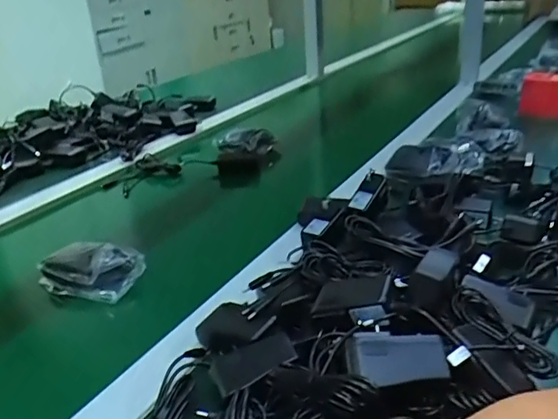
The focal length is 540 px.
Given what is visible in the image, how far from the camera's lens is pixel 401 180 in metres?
0.81

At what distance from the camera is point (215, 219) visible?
3.324ft

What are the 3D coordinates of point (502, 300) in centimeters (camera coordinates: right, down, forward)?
(20.3, 8.2, 49.1)

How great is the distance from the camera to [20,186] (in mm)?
947

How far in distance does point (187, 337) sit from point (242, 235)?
1.647 ft

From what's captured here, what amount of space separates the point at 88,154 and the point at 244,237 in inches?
13.29

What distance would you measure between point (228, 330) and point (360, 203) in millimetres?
269

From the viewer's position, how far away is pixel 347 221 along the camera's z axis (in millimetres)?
567

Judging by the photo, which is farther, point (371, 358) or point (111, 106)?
point (111, 106)

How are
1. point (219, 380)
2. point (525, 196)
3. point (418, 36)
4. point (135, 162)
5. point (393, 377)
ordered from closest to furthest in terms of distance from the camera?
point (393, 377) → point (219, 380) → point (525, 196) → point (135, 162) → point (418, 36)

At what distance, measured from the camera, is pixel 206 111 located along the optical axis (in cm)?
139.0

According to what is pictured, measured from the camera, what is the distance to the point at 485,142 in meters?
0.89

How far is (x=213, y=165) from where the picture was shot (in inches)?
37.18

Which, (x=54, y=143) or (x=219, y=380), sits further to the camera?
(x=54, y=143)

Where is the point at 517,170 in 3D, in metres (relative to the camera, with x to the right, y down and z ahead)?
(0.342, -0.056, 0.771)

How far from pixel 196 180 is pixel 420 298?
575mm

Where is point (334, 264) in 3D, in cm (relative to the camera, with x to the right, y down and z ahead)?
(5.2, 5.1, 50.7)

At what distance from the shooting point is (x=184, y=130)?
1137 millimetres

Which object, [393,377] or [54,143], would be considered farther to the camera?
[54,143]

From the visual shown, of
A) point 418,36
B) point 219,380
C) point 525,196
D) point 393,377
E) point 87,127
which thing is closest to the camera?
point 393,377

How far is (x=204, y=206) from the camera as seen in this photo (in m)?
1.00

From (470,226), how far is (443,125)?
0.68m

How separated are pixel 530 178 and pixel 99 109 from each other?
860mm
